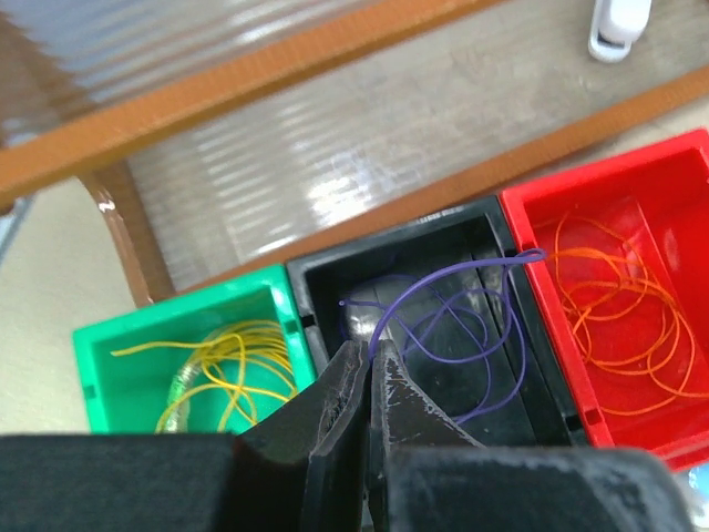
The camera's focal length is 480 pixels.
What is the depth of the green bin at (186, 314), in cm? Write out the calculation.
Real span ≈ 11.9 cm
Edges: (85, 405), (302, 334)
Span in pixels = √((302 − 85)² + (405 − 334)²) = 228 px
Depth = focal length × real span ÷ span in pixels = 480 × 11.9 ÷ 228 = 25.1 cm
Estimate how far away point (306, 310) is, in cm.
24.9
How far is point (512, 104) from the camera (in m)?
0.36
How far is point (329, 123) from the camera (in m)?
0.36
